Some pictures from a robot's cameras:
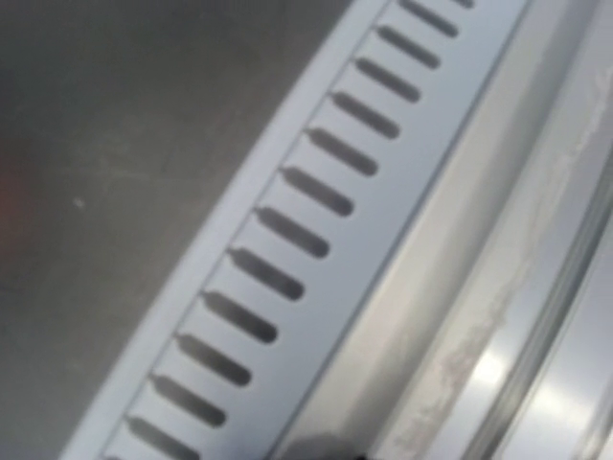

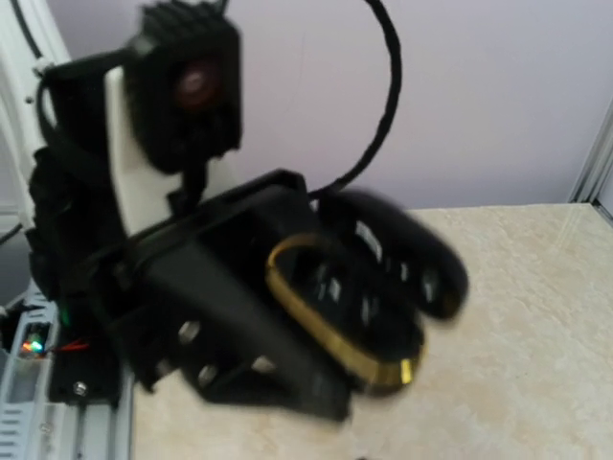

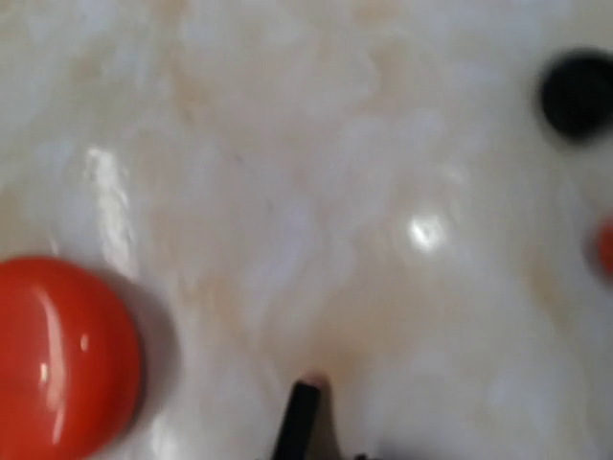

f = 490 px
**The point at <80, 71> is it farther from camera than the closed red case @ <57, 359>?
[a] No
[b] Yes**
b

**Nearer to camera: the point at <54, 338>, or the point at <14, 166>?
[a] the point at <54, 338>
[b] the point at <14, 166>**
a

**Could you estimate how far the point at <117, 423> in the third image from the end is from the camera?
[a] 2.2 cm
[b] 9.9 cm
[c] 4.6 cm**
b

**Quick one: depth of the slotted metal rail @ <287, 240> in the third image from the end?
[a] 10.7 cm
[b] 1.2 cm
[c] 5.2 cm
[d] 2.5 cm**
a

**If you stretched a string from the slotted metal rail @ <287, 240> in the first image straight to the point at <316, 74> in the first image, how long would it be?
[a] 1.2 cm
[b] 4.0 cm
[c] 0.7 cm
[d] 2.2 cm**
b

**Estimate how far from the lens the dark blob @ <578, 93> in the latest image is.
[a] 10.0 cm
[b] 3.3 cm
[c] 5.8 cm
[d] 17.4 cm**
a

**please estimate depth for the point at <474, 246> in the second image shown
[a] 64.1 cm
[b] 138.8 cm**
a

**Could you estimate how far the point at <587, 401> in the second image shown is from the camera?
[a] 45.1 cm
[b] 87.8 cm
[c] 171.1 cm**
a

